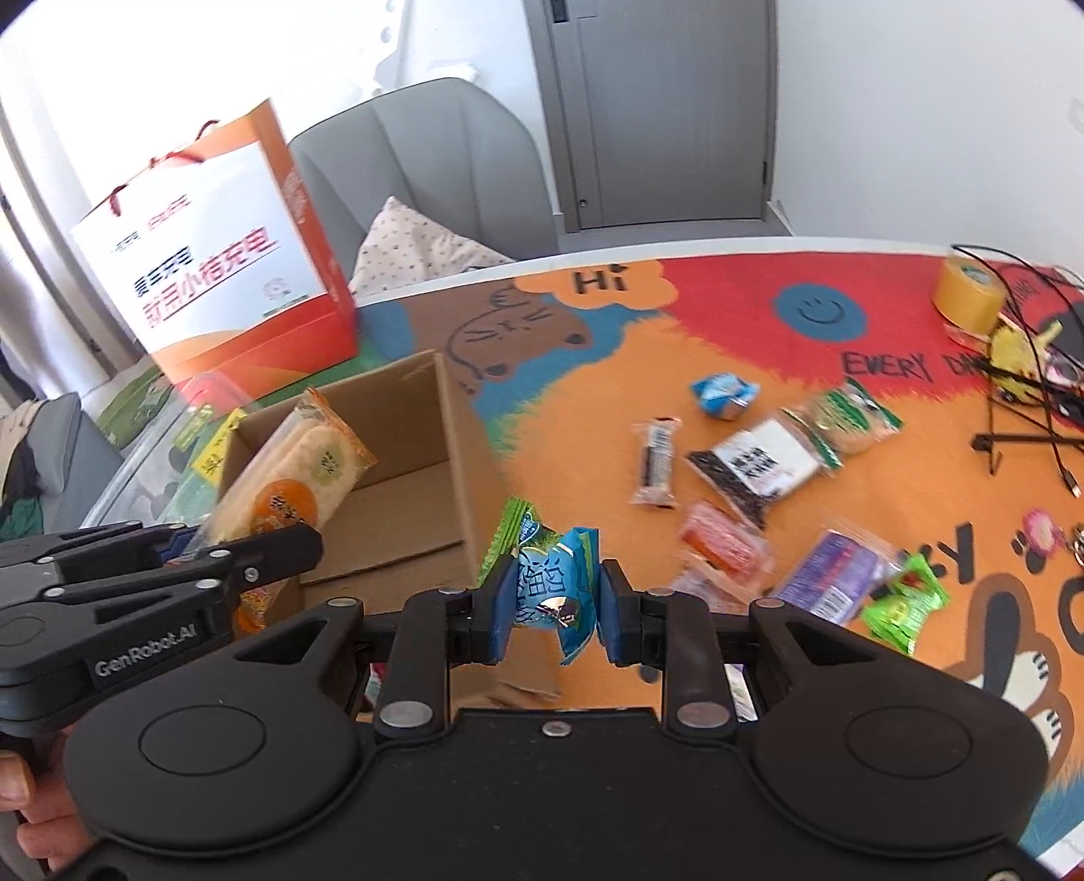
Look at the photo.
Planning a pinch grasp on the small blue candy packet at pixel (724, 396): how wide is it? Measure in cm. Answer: 3.4
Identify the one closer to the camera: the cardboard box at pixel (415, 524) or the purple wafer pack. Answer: purple wafer pack
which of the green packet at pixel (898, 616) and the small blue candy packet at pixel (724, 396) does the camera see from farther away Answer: small blue candy packet
